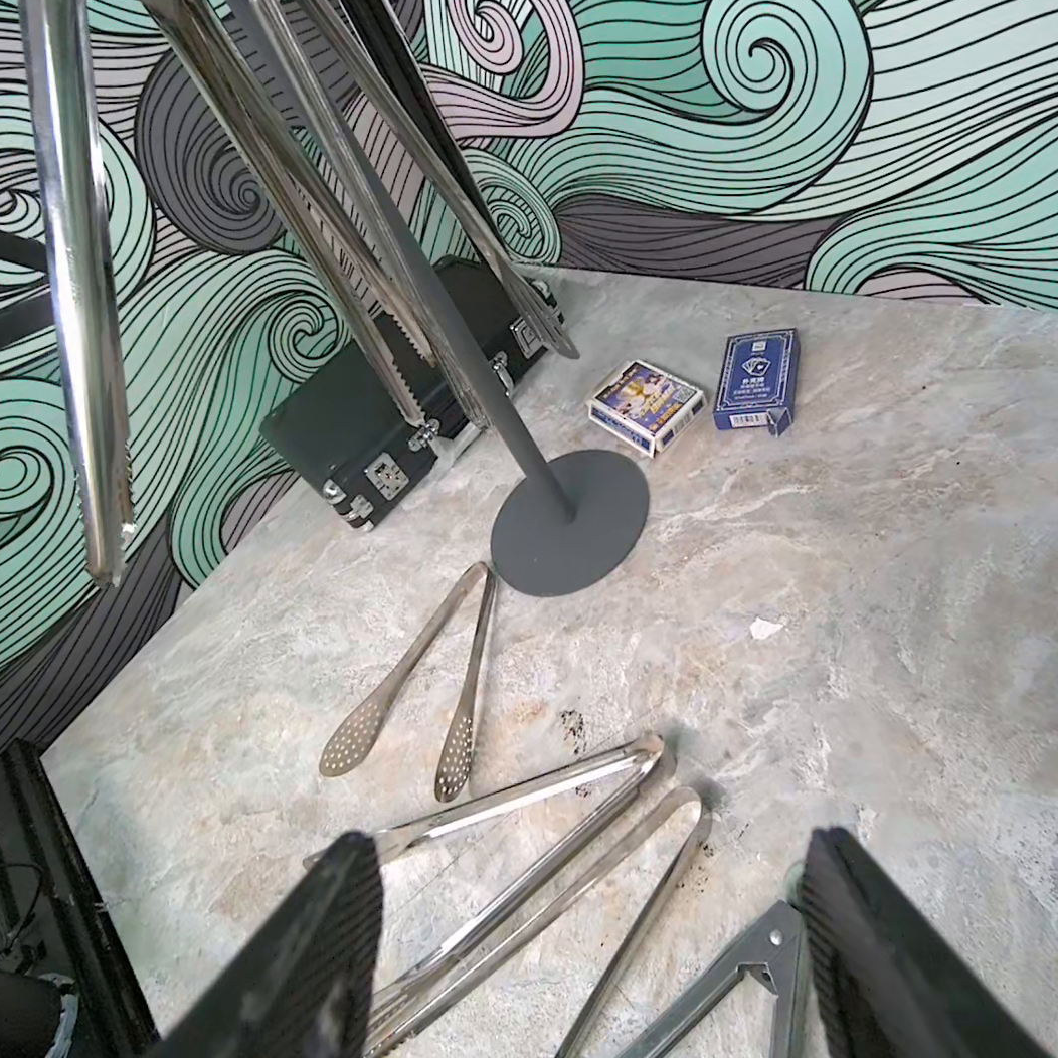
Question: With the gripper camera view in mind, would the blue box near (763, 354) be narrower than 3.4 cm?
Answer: nope

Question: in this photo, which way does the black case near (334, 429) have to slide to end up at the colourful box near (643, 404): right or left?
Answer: right

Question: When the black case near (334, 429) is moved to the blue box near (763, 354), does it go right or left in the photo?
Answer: right

